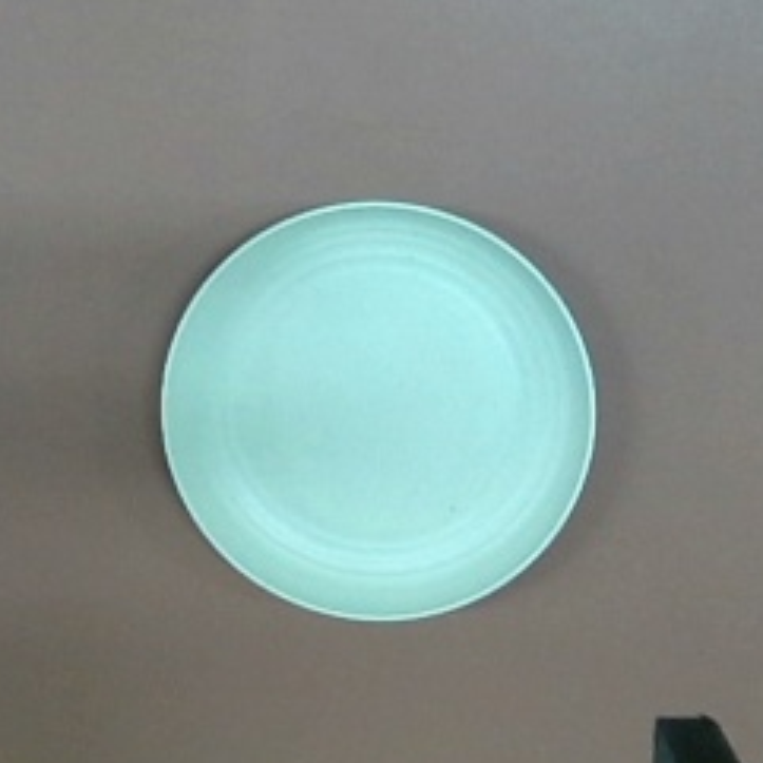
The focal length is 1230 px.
<question>The green plate @ (378, 375) width? (Unit: centimeters) Digits only.</question>
<answer>22.4</answer>
<question>From the camera, how far is the green plate @ (378, 375)? (Unit: centimeters) Digits only.</question>
<answer>64.7</answer>
